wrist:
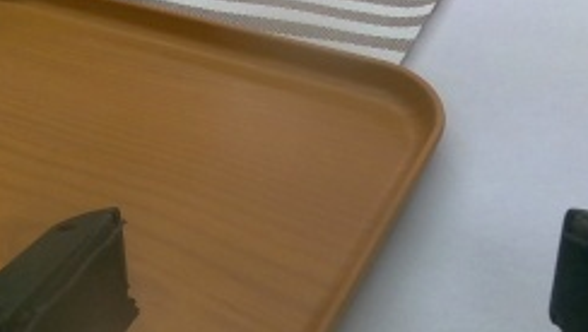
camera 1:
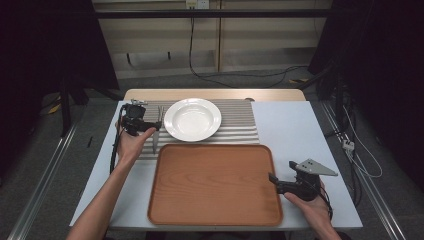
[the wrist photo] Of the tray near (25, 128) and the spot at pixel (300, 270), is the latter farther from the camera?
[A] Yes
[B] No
B

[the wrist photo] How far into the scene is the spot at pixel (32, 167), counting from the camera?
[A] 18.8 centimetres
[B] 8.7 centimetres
A

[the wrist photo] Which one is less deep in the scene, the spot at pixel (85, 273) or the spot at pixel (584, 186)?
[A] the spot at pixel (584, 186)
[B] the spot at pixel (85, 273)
B

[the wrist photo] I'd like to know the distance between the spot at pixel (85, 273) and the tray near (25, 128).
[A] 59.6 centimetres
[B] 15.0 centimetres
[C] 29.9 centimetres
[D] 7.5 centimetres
B

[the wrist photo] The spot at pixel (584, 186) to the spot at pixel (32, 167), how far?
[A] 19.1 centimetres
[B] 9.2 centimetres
A

